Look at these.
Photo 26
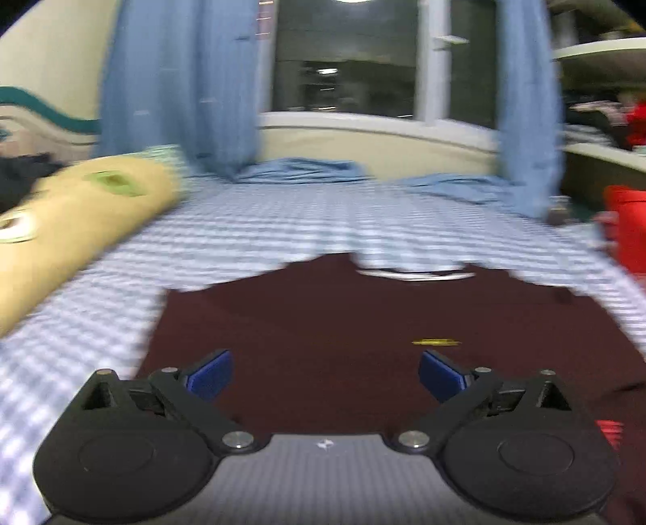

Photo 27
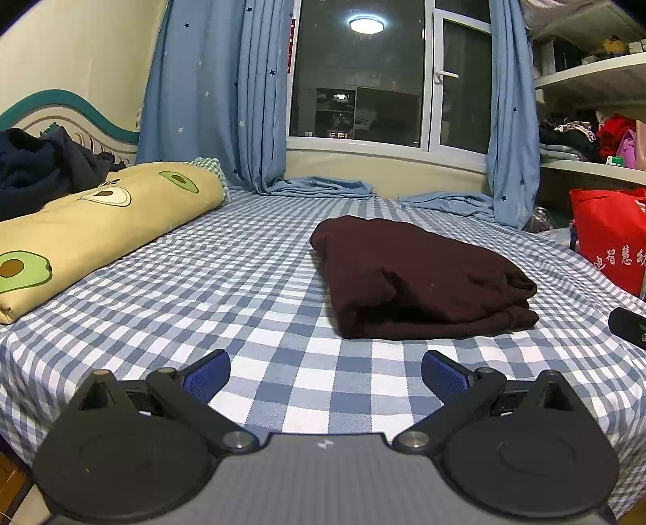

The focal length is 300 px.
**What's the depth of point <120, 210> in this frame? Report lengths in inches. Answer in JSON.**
{"result_in": 20.0}

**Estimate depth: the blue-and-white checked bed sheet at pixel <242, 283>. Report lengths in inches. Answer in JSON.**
{"result_in": 17.6}

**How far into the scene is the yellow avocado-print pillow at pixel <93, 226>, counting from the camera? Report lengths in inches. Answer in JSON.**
{"result_in": 16.9}

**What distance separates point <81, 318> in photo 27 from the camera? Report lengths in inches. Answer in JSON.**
{"result_in": 11.1}

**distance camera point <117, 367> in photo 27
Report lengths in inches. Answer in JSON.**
{"result_in": 8.8}

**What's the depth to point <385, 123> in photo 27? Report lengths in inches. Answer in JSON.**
{"result_in": 60.1}

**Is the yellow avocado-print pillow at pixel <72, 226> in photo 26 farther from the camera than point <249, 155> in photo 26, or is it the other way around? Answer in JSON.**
{"result": "point <249, 155> in photo 26"}

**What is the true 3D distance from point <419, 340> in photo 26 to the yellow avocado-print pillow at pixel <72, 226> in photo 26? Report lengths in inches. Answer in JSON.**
{"result_in": 22.3}

